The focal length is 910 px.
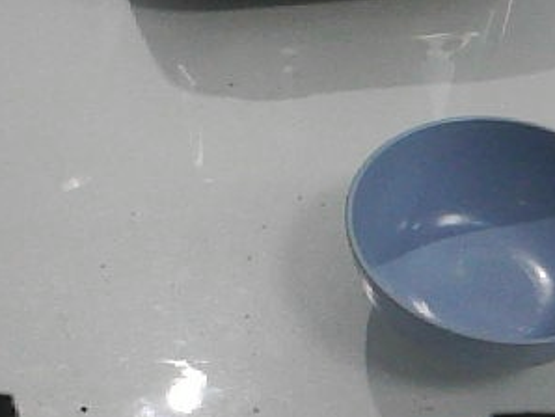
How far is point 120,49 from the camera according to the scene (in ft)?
1.916

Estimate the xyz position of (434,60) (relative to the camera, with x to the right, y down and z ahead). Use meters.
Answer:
(0.097, -0.091, 0.569)

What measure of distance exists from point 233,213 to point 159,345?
9.1 cm

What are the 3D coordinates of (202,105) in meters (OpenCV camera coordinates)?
(-0.045, -0.061, 0.546)

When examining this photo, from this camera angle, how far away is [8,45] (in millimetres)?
588

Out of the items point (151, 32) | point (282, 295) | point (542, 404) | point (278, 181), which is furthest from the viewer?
point (151, 32)

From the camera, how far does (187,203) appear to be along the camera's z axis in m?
0.492

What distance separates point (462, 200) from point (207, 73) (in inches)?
7.35

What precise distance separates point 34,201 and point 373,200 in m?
0.186

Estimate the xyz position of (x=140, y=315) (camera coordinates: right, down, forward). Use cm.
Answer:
(-6.7, 5.2, 44.2)

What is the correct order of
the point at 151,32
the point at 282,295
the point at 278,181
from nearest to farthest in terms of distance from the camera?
1. the point at 282,295
2. the point at 278,181
3. the point at 151,32

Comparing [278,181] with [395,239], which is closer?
[395,239]

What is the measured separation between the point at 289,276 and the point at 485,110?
167mm

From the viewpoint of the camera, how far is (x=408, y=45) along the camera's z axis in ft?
1.902

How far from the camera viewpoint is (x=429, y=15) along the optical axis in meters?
0.600

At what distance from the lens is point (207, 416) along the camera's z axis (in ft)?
1.324

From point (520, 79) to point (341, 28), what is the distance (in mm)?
117

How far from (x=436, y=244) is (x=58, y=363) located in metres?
0.194

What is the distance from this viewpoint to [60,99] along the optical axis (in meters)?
0.552

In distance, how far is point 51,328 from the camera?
0.437 metres

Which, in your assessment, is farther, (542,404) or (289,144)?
(289,144)

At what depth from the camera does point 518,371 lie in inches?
16.48
